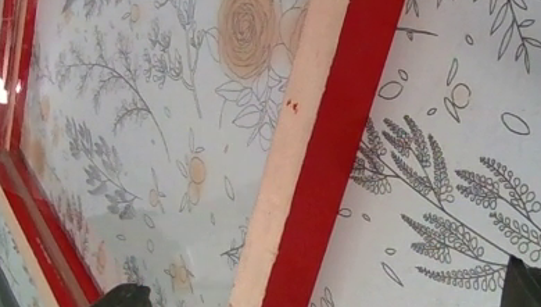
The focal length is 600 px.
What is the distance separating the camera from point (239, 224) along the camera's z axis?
226 mm

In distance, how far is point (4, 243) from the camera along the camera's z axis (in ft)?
1.63

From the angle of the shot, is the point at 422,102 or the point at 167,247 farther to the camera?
the point at 167,247

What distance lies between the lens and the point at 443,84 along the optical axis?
0.15 metres

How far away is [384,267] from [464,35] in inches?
2.67

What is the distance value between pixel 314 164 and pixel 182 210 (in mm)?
107

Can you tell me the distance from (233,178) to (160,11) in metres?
0.09

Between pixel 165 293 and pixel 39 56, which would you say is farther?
pixel 39 56

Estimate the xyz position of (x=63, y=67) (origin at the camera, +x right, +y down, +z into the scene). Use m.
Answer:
(-0.127, -0.054, 0.374)

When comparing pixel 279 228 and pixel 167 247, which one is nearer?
pixel 279 228

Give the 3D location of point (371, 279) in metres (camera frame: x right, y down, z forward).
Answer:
(0.029, 0.036, 0.173)

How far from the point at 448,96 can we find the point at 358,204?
0.04 m

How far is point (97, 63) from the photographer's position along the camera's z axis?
331 millimetres

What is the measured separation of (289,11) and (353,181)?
6.1 centimetres

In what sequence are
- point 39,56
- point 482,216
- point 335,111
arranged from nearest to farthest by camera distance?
point 482,216, point 335,111, point 39,56

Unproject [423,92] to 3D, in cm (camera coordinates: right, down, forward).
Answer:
(4.0, -1.6, 15.3)

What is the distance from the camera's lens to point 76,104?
35.8cm

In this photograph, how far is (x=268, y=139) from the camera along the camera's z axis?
209mm

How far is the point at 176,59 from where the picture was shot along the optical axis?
259 millimetres

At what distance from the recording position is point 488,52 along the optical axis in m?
0.14

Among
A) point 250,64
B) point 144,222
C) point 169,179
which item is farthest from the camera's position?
point 144,222

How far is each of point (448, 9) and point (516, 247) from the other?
0.06 metres

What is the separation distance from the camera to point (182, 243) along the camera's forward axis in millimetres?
262
